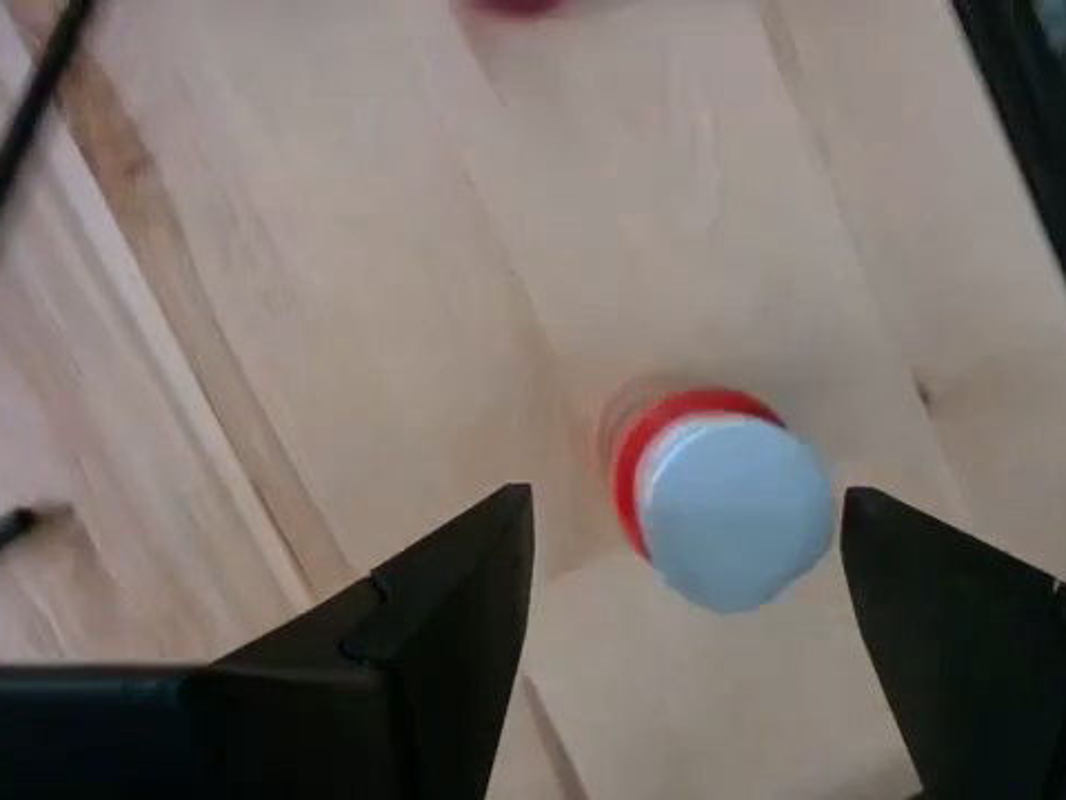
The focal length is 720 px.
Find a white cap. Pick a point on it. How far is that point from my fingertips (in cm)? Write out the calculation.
Where the fingertips would meet: pixel (689, 533), depth ≈ 11.0 cm
White cap: pixel (733, 481), depth ≈ 10.1 cm
Forward = object depth − fingertip depth = 10.1 − 11.0 = -0.9 cm
Right of the fingertips ≈ 0.6 cm
Down from the fingertips ≈ -0.9 cm
Distance = √(forward² + right² + down²) = √((-0.9)² + 0.6² + (-0.9)²) = 1.4 cm
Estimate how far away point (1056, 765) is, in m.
0.06
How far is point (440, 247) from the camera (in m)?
0.19
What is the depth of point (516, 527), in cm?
9.3
